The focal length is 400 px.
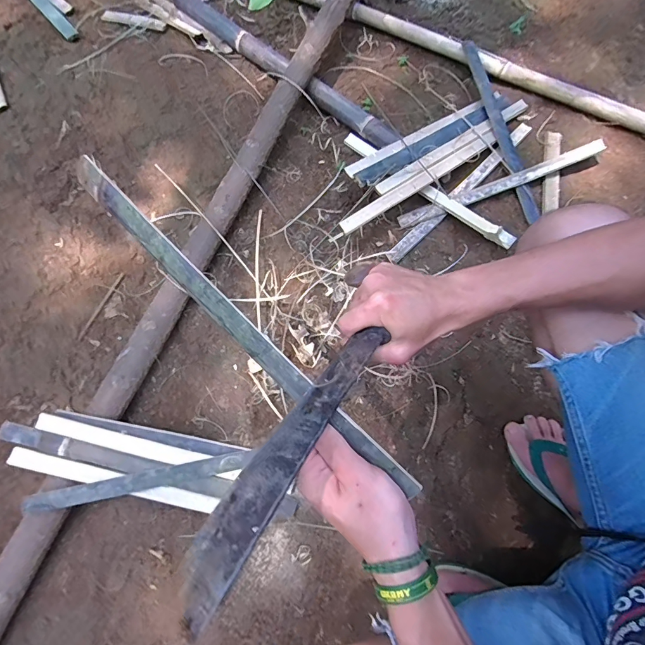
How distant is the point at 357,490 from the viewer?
30.1cm

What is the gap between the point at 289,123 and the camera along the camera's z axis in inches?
35.80

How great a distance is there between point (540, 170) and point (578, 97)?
0.207 m

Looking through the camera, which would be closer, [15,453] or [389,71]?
[15,453]

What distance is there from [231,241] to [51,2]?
835mm

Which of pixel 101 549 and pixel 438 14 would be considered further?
pixel 438 14

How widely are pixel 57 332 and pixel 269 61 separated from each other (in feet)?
2.428

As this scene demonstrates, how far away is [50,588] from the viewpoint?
65.6 centimetres

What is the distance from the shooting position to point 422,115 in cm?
90.2

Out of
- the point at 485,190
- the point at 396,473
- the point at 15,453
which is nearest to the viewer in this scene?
the point at 396,473

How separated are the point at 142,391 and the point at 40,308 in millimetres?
280

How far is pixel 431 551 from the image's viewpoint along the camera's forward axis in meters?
0.646

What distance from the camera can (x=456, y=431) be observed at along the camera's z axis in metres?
0.696

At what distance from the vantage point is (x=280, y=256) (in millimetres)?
812

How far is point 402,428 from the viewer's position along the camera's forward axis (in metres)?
0.697

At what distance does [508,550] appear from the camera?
2.102 feet

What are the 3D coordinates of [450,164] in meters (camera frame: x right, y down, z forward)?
(0.262, -0.323, 0.814)

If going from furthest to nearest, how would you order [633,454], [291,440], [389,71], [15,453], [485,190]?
[389,71] > [485,190] > [15,453] > [633,454] > [291,440]

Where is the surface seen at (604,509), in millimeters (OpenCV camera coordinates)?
(314, 208, 443)

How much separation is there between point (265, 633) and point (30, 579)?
0.387 metres

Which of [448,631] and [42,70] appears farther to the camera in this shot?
[42,70]

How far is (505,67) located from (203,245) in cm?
77.1

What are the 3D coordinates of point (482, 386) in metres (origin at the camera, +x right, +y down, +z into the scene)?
(0.289, 0.115, 0.721)
